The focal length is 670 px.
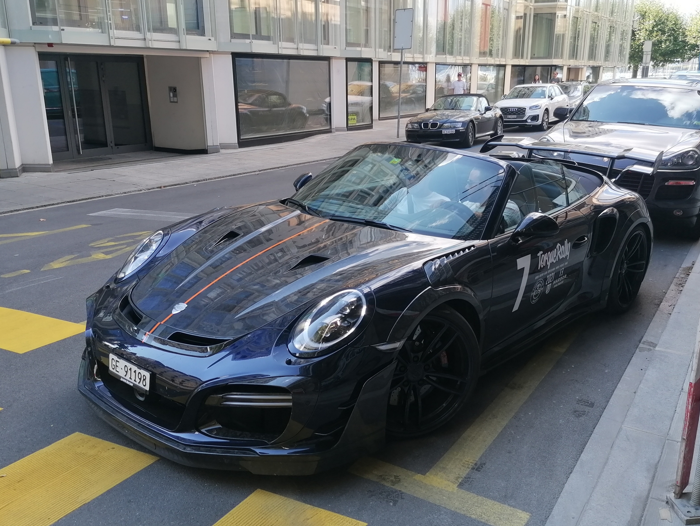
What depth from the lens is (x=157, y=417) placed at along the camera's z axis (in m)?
3.16

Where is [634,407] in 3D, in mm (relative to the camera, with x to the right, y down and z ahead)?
(1703, 868, 3922)

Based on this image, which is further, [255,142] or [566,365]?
[255,142]

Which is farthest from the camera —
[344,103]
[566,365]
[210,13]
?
[344,103]

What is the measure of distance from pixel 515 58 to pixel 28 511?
137 ft

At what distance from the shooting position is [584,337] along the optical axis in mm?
5205

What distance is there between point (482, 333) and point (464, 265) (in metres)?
0.46

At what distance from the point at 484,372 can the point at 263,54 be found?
17254 millimetres

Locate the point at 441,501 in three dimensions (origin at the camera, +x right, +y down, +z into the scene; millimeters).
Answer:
(428, 1116, 3098)

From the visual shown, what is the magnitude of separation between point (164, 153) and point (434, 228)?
50.6 feet

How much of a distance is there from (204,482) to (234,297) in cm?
90

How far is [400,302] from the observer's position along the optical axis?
10.7ft

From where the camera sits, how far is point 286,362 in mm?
2962

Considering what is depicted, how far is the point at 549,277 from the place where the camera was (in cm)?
443

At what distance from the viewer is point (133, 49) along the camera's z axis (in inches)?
621

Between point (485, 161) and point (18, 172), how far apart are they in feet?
39.8

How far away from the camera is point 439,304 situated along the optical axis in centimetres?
344

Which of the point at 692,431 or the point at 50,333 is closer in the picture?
the point at 692,431

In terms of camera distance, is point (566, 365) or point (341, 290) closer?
point (341, 290)

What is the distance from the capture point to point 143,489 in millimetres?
3145

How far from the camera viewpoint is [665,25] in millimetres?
67462

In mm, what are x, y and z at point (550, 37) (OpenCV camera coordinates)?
(12860, -14452, 42762)

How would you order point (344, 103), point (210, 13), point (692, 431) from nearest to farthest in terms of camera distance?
point (692, 431) → point (210, 13) → point (344, 103)
